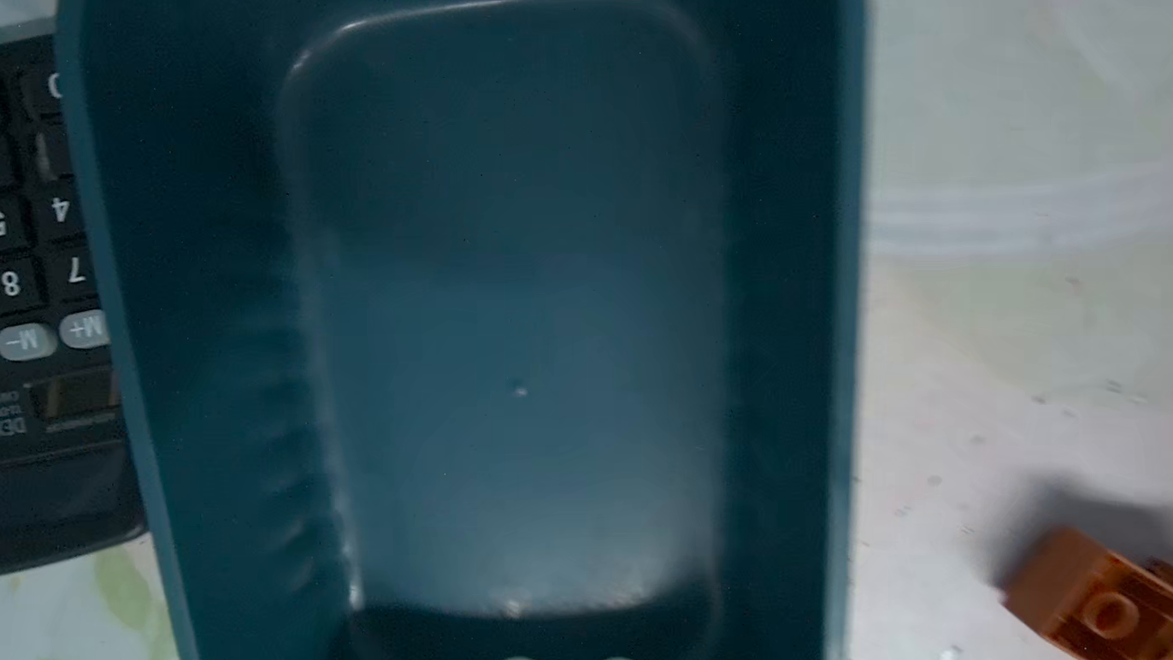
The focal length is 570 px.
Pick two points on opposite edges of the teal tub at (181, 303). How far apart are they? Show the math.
True size ~ 16.3 cm
Edges: (116, 356), (855, 356)
Size in pixels = 855 - 116 = 739 px
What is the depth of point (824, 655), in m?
0.135
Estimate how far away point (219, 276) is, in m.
0.157
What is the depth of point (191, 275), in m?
0.148
